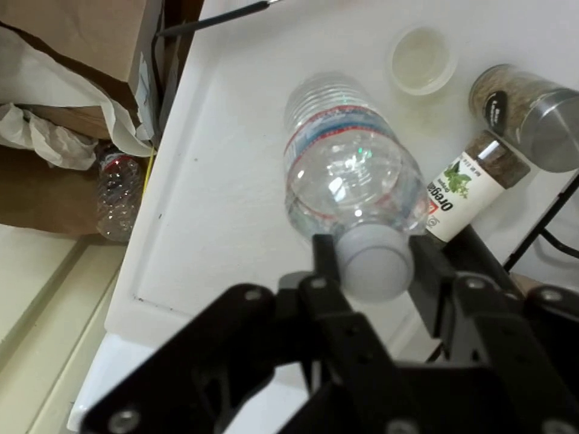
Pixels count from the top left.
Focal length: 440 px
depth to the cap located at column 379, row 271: 15.4 centimeters
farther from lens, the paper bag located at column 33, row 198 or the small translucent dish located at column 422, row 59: the paper bag
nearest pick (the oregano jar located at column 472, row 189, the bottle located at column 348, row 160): the bottle
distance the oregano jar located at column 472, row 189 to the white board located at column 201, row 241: 22.0 centimeters
